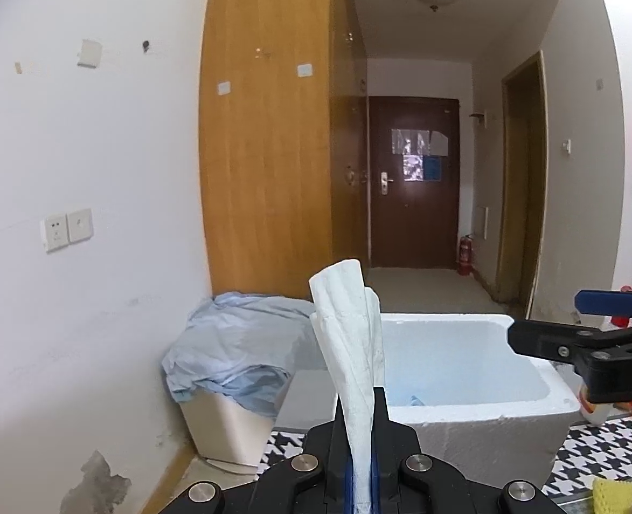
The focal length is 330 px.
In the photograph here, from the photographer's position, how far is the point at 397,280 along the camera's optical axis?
3.384 m

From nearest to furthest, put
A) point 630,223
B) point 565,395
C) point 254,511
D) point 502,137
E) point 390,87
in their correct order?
1. point 254,511
2. point 565,395
3. point 630,223
4. point 502,137
5. point 390,87

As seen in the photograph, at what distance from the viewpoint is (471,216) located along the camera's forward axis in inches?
140.07

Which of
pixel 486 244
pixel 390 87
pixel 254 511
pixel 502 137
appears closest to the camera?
pixel 254 511

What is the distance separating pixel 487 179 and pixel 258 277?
100.99 inches

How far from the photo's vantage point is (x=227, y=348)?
44.22 inches

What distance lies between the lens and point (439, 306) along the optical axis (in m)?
2.664

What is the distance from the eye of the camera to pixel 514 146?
7.586ft

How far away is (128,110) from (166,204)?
0.406 metres

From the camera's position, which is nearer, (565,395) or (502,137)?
(565,395)

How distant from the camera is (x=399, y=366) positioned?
1.096 ft

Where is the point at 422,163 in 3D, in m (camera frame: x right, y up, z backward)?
(1.170, 1.103, -3.557)

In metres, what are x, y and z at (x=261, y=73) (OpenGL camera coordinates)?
(-0.253, 0.793, -1.263)

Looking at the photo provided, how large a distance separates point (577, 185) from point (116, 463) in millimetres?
2346

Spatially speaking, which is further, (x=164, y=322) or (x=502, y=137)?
(x=502, y=137)

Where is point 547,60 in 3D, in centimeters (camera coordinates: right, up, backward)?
(137.2, 135.0, -145.5)

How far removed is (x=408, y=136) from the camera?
352.3 cm

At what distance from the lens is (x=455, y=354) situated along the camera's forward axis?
0.321 metres

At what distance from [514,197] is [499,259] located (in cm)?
58.1

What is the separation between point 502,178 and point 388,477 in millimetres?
2981

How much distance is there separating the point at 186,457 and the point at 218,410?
362 mm

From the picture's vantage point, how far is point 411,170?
3601 mm

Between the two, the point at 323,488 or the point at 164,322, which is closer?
the point at 323,488
